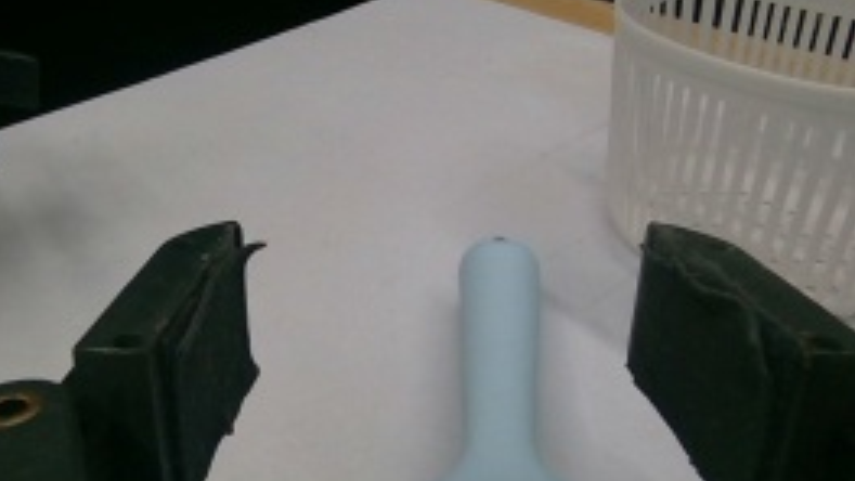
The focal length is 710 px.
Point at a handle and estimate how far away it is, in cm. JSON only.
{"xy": [499, 271], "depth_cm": 24.7}
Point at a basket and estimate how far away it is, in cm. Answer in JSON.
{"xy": [824, 95], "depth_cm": 19.7}
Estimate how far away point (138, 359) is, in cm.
7.0
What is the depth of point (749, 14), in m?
0.293
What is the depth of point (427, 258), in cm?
30.6
